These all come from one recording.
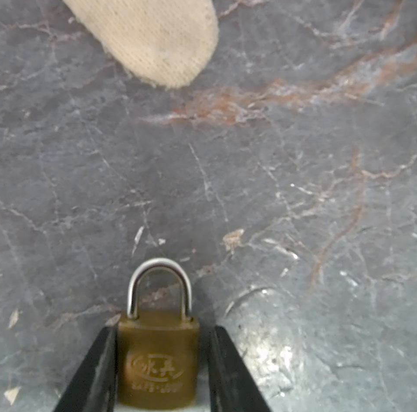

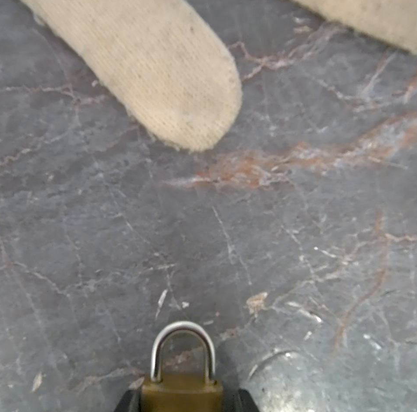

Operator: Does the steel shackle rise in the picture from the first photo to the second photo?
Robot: no
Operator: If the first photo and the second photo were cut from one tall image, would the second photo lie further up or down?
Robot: up
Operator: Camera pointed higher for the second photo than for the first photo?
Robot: yes
